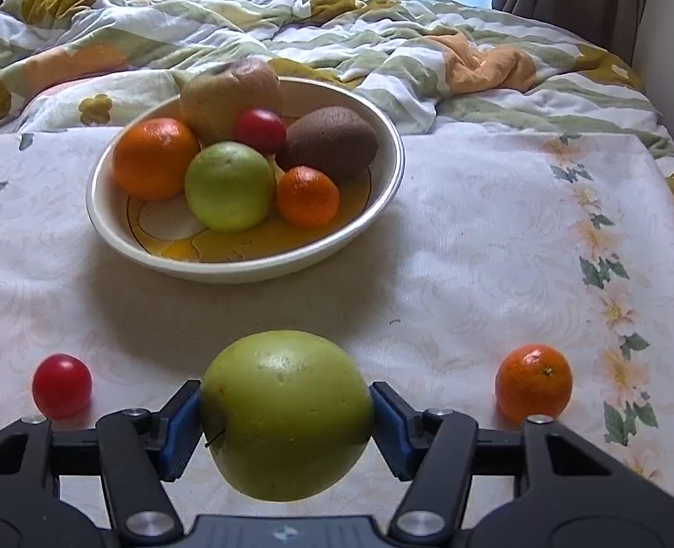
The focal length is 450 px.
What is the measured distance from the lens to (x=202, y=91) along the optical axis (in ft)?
0.89

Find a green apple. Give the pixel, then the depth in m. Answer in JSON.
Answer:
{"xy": [287, 414], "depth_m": 0.106}

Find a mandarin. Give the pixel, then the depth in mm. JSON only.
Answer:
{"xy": [532, 383], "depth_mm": 182}

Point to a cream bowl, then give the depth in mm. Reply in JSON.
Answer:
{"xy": [129, 246], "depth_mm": 219}

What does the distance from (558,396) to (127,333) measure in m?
0.21

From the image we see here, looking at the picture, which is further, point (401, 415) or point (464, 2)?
point (464, 2)

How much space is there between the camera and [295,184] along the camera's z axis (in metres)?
0.25

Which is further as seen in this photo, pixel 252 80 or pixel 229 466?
pixel 252 80

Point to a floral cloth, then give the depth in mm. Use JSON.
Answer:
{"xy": [492, 246], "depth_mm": 268}

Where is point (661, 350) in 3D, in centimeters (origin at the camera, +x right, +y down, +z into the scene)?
(19.1, 4.3, 21.6)

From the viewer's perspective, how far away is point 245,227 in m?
0.25

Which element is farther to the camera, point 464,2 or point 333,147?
point 464,2

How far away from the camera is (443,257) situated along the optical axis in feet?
0.86

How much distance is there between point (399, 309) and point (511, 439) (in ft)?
0.49

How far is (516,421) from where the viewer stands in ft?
0.62

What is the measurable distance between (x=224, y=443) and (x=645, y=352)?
0.23 m

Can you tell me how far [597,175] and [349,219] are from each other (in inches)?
8.41

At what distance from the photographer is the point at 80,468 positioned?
0.08m

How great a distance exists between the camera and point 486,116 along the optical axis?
0.72 m

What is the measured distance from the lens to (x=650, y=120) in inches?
26.75

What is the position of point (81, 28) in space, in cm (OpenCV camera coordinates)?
(-54.0, -54.4, 78.6)

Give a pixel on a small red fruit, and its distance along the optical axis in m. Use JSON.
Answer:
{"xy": [61, 385], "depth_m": 0.182}
